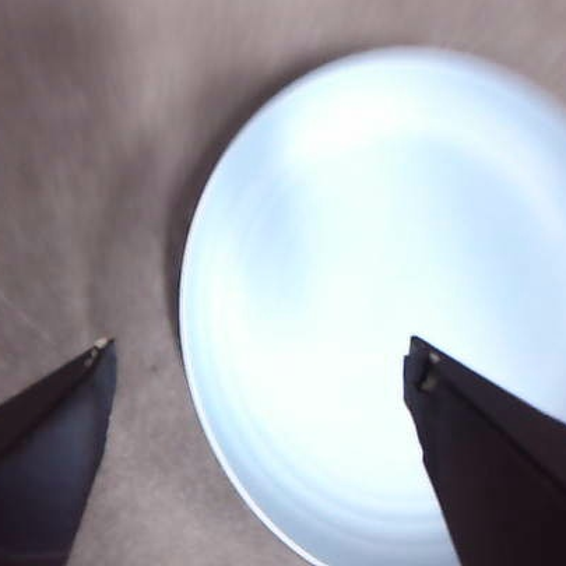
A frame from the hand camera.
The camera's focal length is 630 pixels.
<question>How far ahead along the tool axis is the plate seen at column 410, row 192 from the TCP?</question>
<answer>152 millimeters</answer>
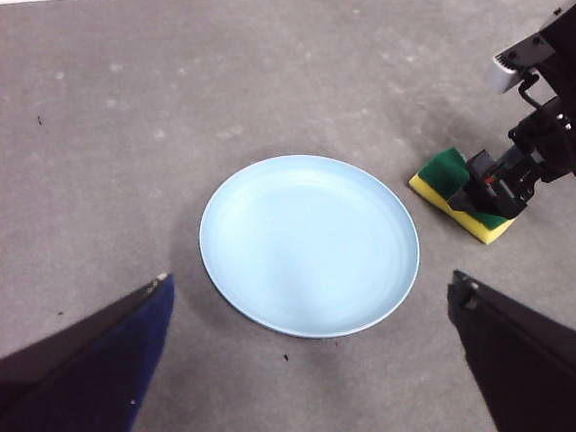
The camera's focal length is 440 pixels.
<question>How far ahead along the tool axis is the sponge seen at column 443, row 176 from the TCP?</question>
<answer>324 millimeters</answer>
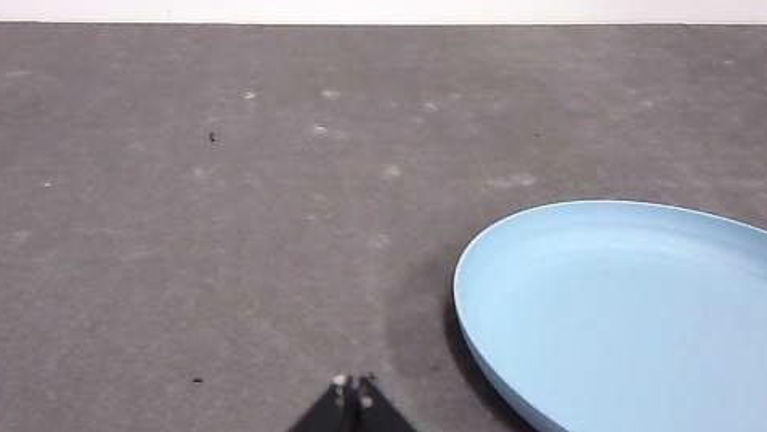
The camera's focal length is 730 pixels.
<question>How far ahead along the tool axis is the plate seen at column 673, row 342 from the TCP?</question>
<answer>183 millimeters</answer>
